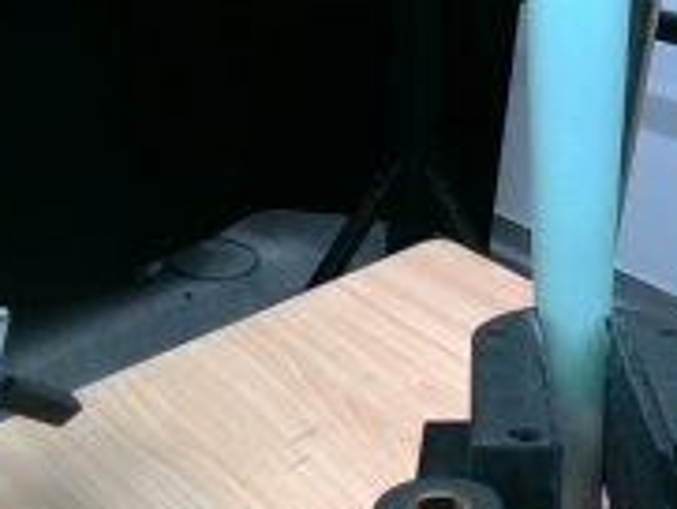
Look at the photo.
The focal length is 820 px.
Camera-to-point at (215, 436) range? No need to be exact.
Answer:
575 mm from the camera.
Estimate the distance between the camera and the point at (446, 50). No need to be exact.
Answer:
The camera is 1648 mm from the point at (446, 50).
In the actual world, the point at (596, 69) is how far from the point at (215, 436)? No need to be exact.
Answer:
My estimate is 524 mm.
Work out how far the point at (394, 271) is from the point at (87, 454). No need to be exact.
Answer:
Estimated: 315 mm.
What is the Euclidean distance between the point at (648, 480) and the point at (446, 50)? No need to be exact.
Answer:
It comes to 1642 mm.
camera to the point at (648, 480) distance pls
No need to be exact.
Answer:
It's 74 mm away.
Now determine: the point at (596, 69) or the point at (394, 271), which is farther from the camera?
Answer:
The more distant is the point at (394, 271).
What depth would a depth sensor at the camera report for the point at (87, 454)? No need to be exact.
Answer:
Approximately 569 mm.
